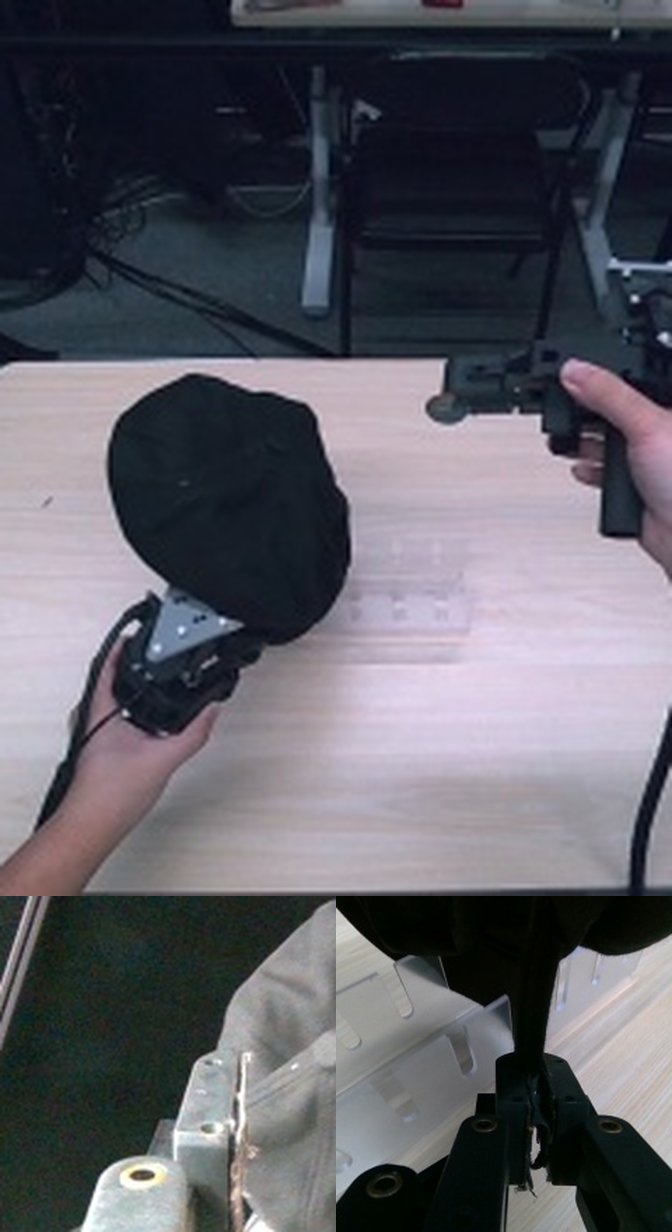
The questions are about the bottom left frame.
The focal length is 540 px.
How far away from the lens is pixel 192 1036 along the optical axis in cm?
127.4

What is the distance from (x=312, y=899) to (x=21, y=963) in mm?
671

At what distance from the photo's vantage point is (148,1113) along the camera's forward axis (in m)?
1.304

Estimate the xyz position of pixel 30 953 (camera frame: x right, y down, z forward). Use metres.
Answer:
(-0.274, -0.227, 1.148)

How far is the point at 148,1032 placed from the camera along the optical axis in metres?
1.257

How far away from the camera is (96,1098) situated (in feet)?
4.190

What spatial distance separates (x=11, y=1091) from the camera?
1.241 metres

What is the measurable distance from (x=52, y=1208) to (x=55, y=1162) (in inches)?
4.71

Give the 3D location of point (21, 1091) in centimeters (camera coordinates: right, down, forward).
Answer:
(-31.6, 5.9, 124.4)

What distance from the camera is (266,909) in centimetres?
122.4

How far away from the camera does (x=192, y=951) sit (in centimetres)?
122.5

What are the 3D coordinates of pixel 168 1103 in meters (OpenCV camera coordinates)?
(0.005, 0.094, 1.305)

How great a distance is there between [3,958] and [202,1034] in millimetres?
455

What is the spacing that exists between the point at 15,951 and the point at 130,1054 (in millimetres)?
327

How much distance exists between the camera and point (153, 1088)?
4.233 feet

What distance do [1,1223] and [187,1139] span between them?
4.412 ft

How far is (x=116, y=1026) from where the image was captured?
1.242 metres

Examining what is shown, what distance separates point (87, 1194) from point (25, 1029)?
0.420 meters
